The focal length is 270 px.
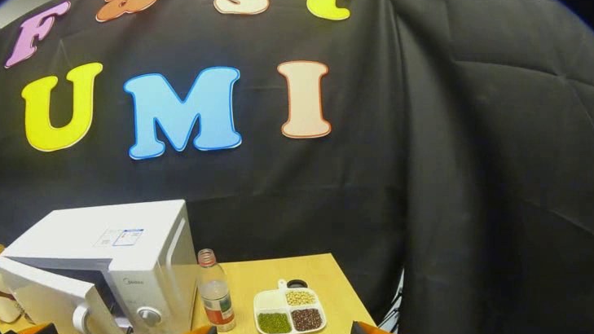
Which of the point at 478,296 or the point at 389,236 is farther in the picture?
the point at 389,236

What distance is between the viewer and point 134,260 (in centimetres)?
30.8

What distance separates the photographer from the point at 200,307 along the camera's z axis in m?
0.491

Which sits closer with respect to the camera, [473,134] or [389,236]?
[473,134]

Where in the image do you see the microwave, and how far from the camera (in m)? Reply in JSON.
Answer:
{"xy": [133, 257], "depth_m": 0.315}

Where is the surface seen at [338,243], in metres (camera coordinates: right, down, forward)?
(0.154, 0.306, 0.891)

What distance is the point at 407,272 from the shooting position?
75.4 centimetres

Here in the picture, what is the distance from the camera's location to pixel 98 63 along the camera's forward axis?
59.9 centimetres

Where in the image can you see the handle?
[82,327]

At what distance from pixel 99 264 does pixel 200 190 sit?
18.35 inches

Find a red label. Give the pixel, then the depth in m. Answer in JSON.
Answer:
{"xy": [220, 317], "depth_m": 0.408}

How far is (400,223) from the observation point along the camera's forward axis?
929 millimetres

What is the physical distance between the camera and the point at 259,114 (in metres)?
0.786

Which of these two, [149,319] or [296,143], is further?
[296,143]

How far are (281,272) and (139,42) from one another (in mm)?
935

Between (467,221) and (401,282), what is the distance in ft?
1.874

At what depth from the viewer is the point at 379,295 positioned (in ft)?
3.183

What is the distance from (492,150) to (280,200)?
657 mm

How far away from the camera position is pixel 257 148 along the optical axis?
0.793m

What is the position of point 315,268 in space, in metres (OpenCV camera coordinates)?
(0.057, 0.325, 0.688)
